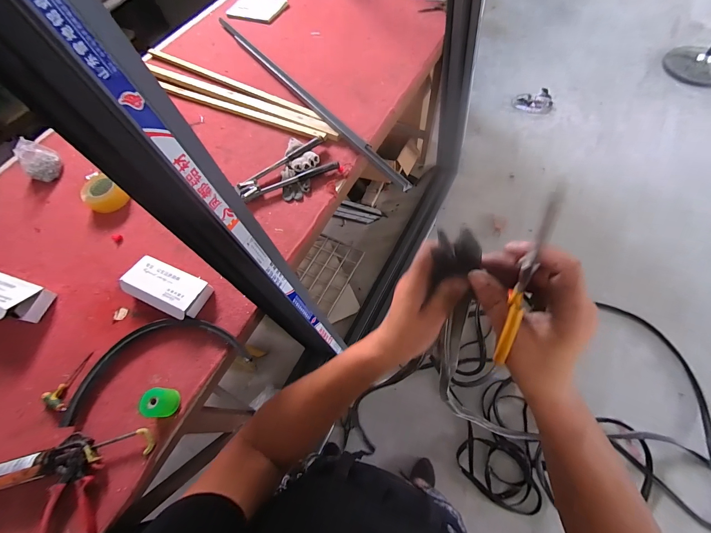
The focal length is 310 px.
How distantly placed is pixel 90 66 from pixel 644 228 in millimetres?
2548

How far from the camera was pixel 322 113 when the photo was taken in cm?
109.3

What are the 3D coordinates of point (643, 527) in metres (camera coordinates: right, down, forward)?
(0.243, 0.220, 0.260)

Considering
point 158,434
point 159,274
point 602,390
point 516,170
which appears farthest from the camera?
point 516,170

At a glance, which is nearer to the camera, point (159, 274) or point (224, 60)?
point (159, 274)

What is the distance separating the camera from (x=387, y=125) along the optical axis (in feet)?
3.694

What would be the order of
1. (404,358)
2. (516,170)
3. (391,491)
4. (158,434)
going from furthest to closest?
(516,170) > (158,434) > (391,491) > (404,358)

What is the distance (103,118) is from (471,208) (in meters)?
1.904

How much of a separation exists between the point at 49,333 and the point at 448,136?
1732mm

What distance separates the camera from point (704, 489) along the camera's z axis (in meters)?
1.183

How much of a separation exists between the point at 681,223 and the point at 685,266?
0.298 meters

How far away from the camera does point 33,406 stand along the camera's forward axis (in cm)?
71.7

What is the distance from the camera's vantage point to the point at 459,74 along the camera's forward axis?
139.5 centimetres

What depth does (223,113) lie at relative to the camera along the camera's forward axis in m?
1.146

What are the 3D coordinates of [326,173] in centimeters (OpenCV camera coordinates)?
(-9.2, -29.6, 98.6)

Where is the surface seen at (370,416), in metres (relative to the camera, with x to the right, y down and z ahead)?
(0.071, 0.688, 1.416)

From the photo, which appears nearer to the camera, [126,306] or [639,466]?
[126,306]

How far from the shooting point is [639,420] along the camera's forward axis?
1.335 m

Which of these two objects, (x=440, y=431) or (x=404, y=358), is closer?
(x=404, y=358)

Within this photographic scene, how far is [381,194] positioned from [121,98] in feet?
5.540

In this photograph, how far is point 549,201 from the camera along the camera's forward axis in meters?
1.940

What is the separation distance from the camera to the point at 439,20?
131.9cm

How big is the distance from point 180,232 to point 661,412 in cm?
192.5
